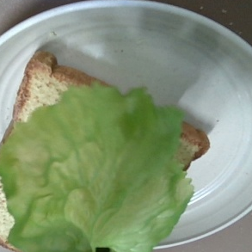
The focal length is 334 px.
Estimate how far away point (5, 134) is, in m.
0.208
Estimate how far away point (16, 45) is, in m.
0.169
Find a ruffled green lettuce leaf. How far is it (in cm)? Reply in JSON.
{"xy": [95, 180], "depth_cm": 14.9}
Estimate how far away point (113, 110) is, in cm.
14.7
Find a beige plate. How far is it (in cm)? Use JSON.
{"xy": [225, 110], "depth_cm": 19.9}
